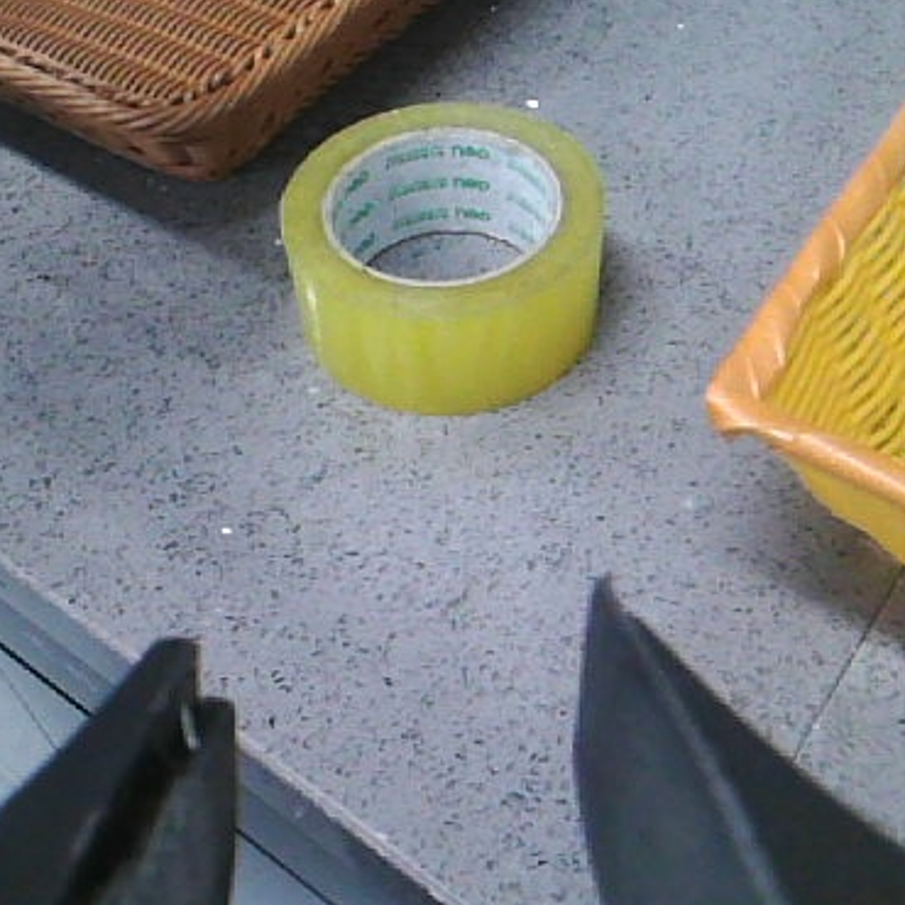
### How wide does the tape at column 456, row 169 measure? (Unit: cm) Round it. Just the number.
10

